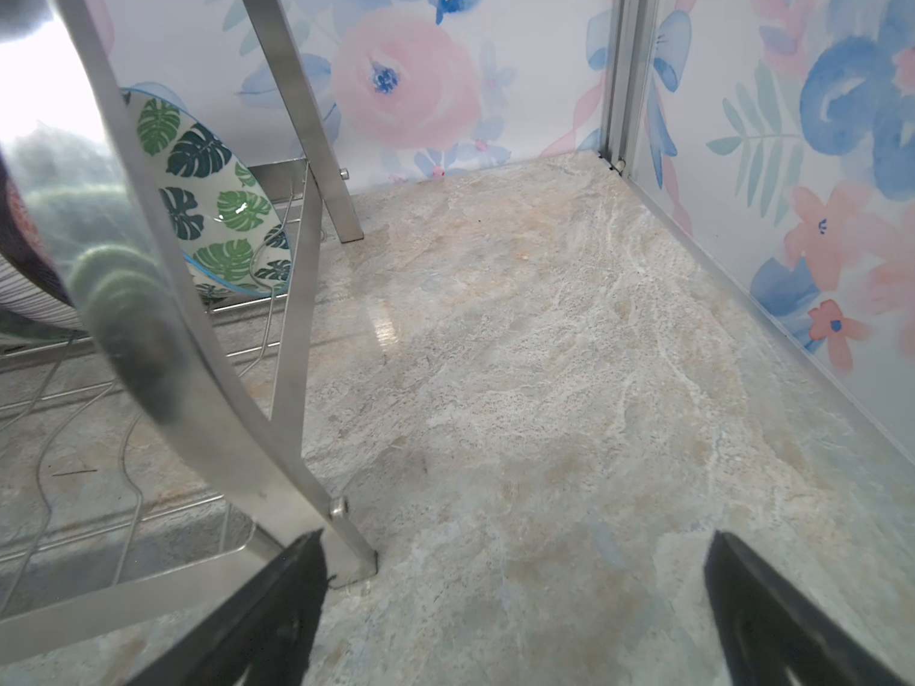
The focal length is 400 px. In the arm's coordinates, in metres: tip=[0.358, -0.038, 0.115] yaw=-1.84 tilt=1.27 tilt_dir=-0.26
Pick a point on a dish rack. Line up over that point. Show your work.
Dish rack: at (81, 561)
Spot straight below the gripper: (524, 649)
Offset right in the image ≈ -0.215 m
Offset up in the image ≈ 0.036 m
Image right, in the arm's axes = (cos(yaw), sin(yaw)) = (cos(-1.84), sin(-1.84)) = (-0.266, -0.964)
Image up, in the arm's axes = (-sin(yaw), cos(yaw)) = (0.964, -0.266)
Move = offset right · image right + offset up · image up = -0.215 · (-0.266, -0.964) + 0.036 · (0.964, -0.266) = (0.092, 0.198) m
Goal = tip + move = (0.358, -0.038) + (0.092, 0.198) = (0.450, 0.160) m
Length of the move = √(0.092² + 0.198²) = 0.218 m
Lined up before the move (within 0.02 m)? 0.218 ≥ 0.02, so no
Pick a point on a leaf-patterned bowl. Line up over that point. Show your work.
Leaf-patterned bowl: at (225, 221)
Spot straight below the gripper: (524, 649)
Offset right in the image ≈ -0.207 m
Offset up in the image ≈ 0.227 m
Image right, in the arm's axes = (cos(yaw), sin(yaw)) = (cos(-1.84), sin(-1.84)) = (-0.266, -0.964)
Image up, in the arm's axes = (-sin(yaw), cos(yaw)) = (0.964, -0.266)
Move = offset right · image right + offset up · image up = -0.207 · (-0.266, -0.964) + 0.227 · (0.964, -0.266) = (0.274, 0.139) m
Goal = tip + move = (0.358, -0.038) + (0.274, 0.139) = (0.632, 0.101) m
Length of the move = √(0.274² + 0.139²) = 0.307 m
Lined up before the move (within 0.02 m)? 0.307 ≥ 0.02, so no
